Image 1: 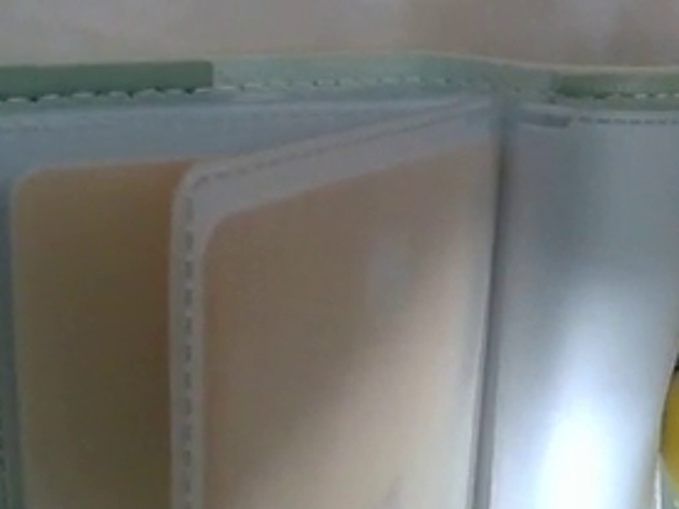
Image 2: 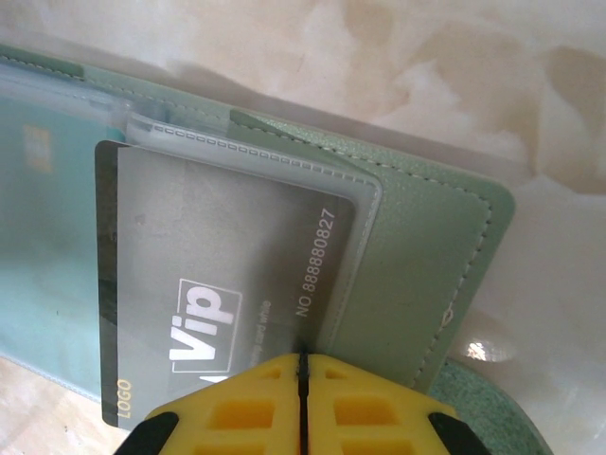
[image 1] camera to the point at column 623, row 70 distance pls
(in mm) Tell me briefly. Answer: Roughly 136 millimeters.
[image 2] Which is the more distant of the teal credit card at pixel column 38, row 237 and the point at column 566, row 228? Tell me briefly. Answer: The teal credit card at pixel column 38, row 237 is the farther one.
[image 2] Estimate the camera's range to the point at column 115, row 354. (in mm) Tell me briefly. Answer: That's 102 millimeters.
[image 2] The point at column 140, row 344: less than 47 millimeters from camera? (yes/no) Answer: No
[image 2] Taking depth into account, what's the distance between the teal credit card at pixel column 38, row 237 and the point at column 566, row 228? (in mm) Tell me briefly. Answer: Somewhere around 123 millimeters.
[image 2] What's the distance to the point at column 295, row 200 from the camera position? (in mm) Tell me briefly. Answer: 76 millimeters from the camera.
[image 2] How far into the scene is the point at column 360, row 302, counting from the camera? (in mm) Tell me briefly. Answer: That's 81 millimeters.
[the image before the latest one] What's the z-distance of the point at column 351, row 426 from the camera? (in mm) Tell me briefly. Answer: Somewhere near 117 millimeters.
